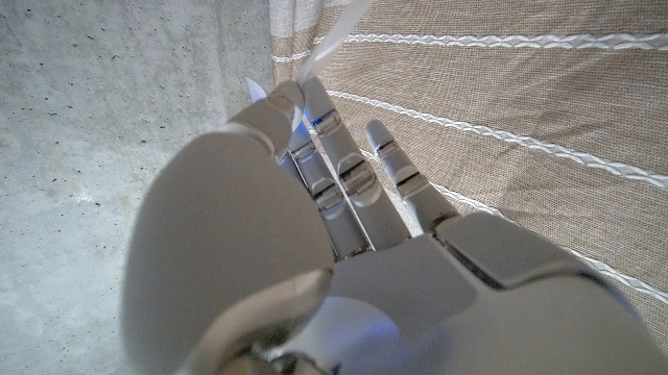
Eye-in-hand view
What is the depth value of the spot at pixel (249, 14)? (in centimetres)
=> Roughly 63.8 cm.
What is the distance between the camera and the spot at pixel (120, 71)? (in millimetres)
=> Roughly 522 mm.
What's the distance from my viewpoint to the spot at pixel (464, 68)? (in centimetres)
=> Roughly 34.8 cm.
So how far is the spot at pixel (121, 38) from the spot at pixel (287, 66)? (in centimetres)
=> Roughly 37.8 cm.
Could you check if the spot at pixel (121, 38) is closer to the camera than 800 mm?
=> Yes.
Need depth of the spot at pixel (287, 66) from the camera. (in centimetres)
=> Roughly 69.2 cm.
